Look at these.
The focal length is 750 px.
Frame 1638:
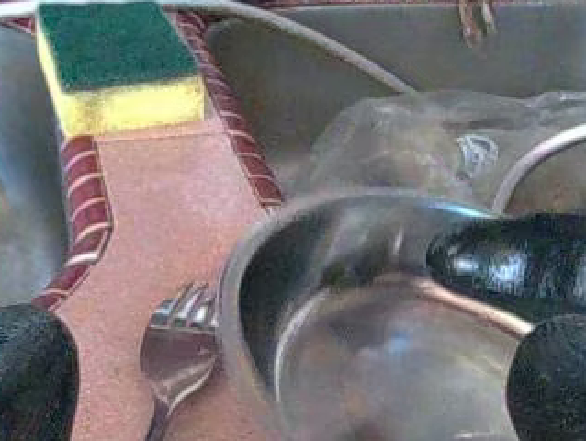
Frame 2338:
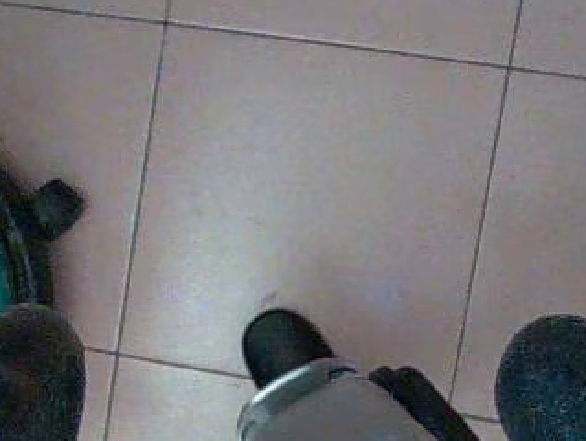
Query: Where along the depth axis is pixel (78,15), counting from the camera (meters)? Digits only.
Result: 0.636
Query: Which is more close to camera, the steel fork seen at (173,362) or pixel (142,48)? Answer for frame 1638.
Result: steel fork seen at (173,362)
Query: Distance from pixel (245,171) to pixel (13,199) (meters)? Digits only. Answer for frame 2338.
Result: 0.195
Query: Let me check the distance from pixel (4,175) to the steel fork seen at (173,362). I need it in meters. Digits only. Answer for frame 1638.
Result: 0.332
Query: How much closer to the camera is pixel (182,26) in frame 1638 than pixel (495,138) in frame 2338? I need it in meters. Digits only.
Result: 0.178
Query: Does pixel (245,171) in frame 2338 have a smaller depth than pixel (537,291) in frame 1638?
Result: Nope
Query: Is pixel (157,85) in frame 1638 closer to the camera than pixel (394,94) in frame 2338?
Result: Yep
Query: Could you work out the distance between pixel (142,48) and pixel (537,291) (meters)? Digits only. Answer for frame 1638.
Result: 0.233
